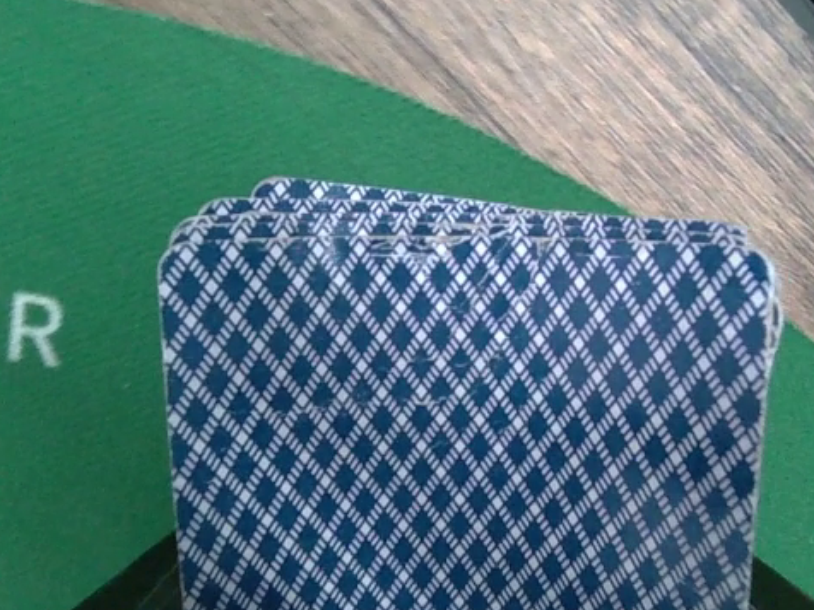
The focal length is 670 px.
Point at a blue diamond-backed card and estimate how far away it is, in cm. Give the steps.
Position in the image: (464, 445)
Opposite edges: (171, 452), (760, 452)
Size in the image = 760 - 171 = 589 px
Real size ≈ 5.5 cm
Depth = focal length · real size / size in the image = 670 · 5.5 / 589 = 6.3 cm
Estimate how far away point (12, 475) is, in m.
0.10
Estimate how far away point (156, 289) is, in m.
0.10
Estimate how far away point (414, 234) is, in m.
0.06
